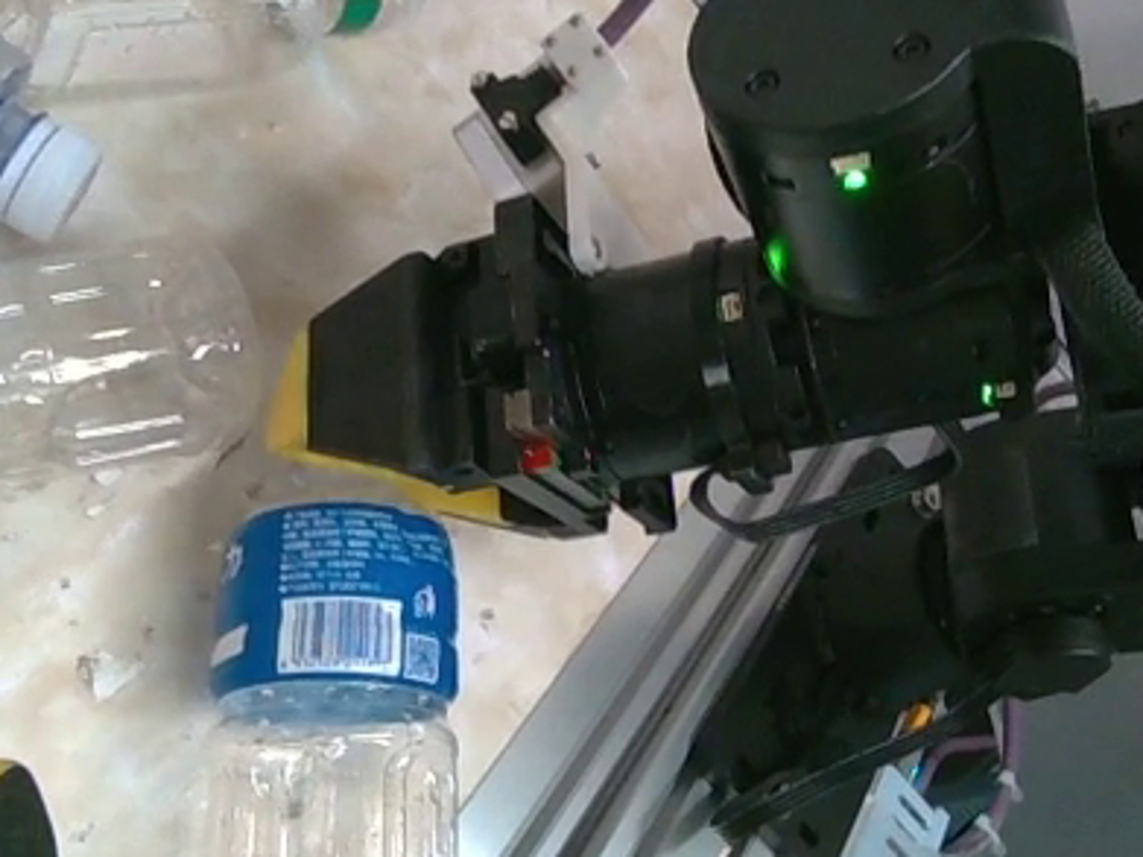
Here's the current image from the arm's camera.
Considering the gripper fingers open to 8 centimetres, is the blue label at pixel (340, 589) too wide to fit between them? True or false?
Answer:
false
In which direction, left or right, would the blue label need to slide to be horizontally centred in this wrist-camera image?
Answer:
right
